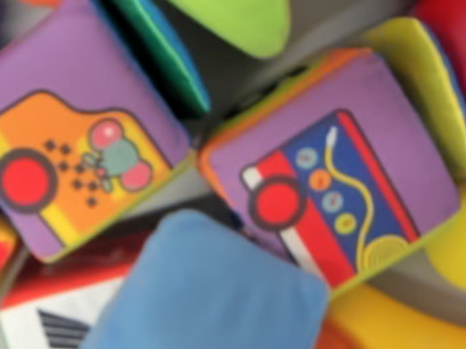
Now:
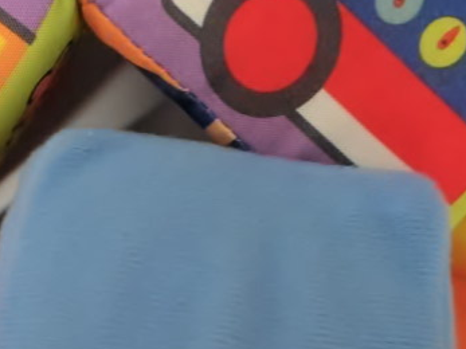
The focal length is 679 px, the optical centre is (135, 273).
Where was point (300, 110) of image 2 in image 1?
[281, 233]
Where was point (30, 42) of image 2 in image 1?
[171, 170]
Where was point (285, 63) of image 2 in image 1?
[275, 210]
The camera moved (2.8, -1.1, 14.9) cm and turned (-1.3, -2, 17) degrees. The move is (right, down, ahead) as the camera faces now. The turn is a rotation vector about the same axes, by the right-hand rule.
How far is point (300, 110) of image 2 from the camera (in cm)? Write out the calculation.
Same point in image 1: (281, 233)
Lens distortion: small
With the camera's turn undone = (281, 233) rotated by (1.3, 2, -17) degrees = (285, 172)
Shift in y = 172 - 110 = 62 px
Pixels from centre = 172 - 273 = -101 px
Depth = (focal length * move down - pixels from centre * move ahead) / shift = (679 * (-1.1) - (-101) * 14.9) / 62 = (-746.9 - (-1504.9)) / 62 = 758 / 62 = 12.2 cm
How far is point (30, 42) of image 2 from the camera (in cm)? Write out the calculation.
Same point in image 1: (171, 170)
Lens distortion: small
With the camera's turn undone = (171, 170) rotated by (1.3, 2, -17) degrees = (160, 145)
Shift in x = 160 - 30 = 130 px
Pixels from centre = 160 - 135 = 25 px
Depth = (focal length * move right - pixels from centre * move ahead) / shift = (679 * 2.8 - 25 * 14.9) / 130 = (1901.2 - 372.5) / 130 = 1528.7 / 130 = 11.8 cm
